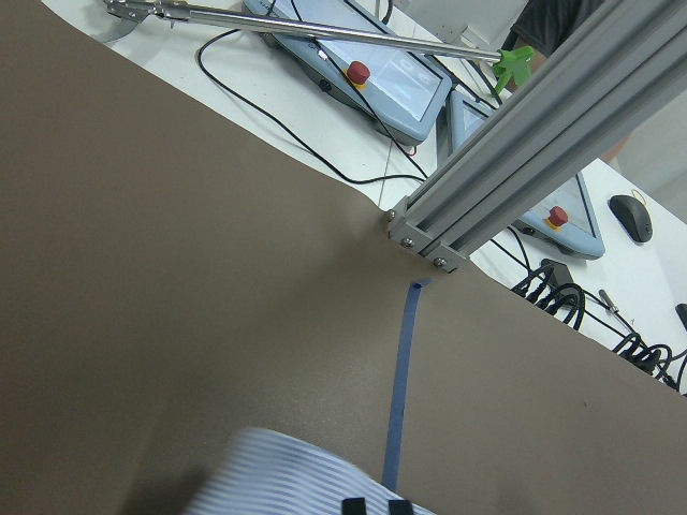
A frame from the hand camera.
camera range to the spot at pixel x=158, y=457 (mm)	228
camera depth of the spot at pixel x=587, y=196 (mm)	862
depth gap the spot at pixel x=256, y=29 vs the spot at pixel x=41, y=344 (mm)	346
depth at the spot at pixel x=269, y=489 (mm)	233
